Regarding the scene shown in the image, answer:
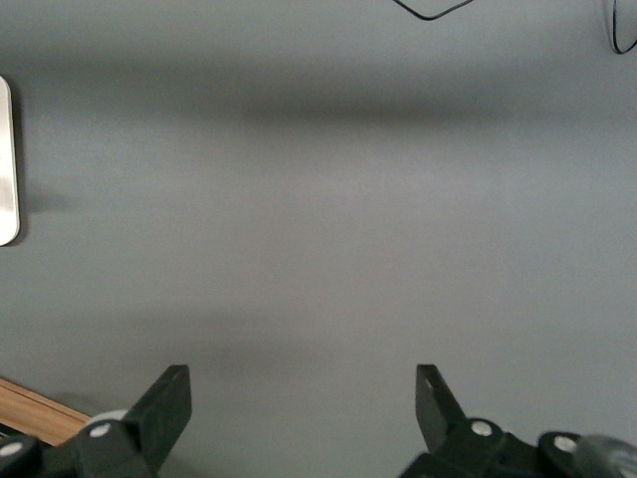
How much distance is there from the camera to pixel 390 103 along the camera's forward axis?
1.871 feet

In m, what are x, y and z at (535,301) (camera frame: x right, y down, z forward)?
(0.331, 0.102, 0.623)

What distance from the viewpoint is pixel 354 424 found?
0.646m

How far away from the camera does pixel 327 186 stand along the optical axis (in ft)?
1.923

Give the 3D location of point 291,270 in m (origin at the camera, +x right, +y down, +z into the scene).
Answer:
(-0.051, 0.052, 0.603)

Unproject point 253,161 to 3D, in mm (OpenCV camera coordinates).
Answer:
(-105, -109, 578)

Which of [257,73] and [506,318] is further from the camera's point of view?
[506,318]

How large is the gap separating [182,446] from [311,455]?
21.2cm

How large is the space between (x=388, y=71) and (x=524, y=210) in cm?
29.0

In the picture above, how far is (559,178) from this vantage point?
1.957 feet

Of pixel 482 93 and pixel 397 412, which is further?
pixel 397 412

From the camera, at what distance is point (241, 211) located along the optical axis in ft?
1.929

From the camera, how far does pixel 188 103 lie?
0.564m

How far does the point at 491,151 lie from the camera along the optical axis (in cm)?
58.4

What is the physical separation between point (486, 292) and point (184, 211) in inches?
18.77

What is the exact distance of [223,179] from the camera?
0.580 metres

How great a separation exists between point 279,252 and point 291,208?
69 millimetres

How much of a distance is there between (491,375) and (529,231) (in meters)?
0.240

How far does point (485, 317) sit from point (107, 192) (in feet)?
1.972

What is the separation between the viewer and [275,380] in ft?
2.060
